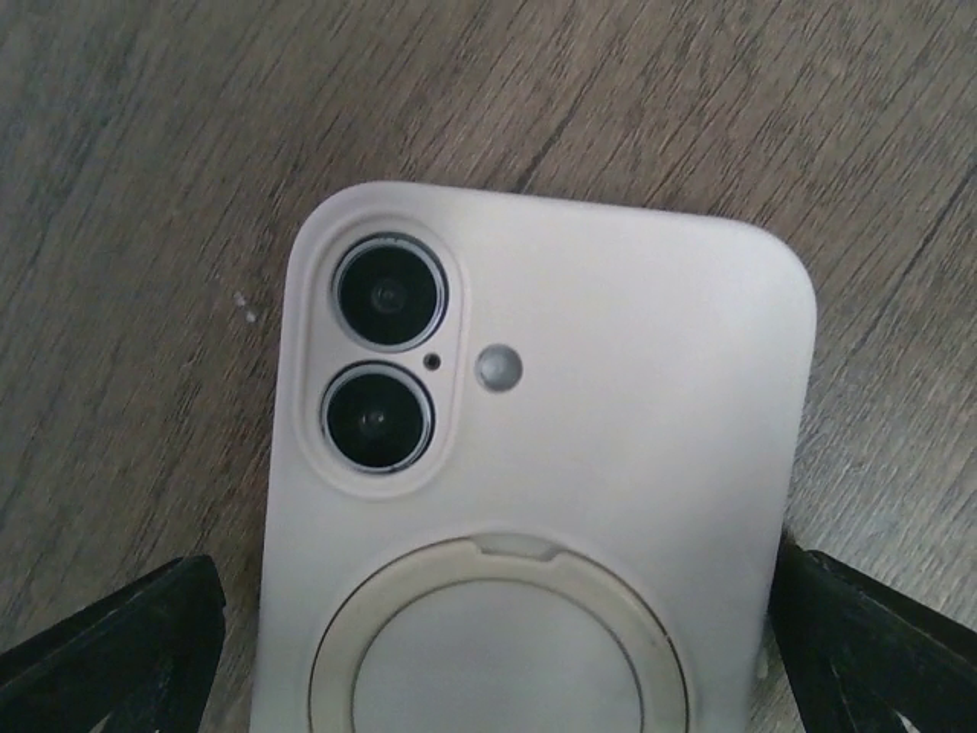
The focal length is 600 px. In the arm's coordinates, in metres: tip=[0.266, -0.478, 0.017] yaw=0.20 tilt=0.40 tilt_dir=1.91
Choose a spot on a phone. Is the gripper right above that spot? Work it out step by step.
Phone: pixel (541, 397)
Going straight down, the gripper lands at: (498, 589)
Gap right in the picture ≈ 0.006 m
Gap up in the picture ≈ 0.031 m
Picture right, in the arm's axes = (cos(yaw), sin(yaw)) = (cos(0.20), sin(0.20)) = (0.980, 0.199)
Picture up, in the arm's axes = (-sin(yaw), cos(yaw)) = (-0.199, 0.980)
Move = gap right × picture right + gap up × picture up = 0.006 × (0.980, 0.199) + 0.031 × (-0.199, 0.980) = (0.000, 0.032) m
New position = tip + move = (0.266, -0.478) + (0.000, 0.032) = (0.266, -0.446) m
Distance to move = √(0.000² + 0.032²) = 0.032 m
Lined up (within 0.02 m)? 0.032 ≥ 0.02, so no
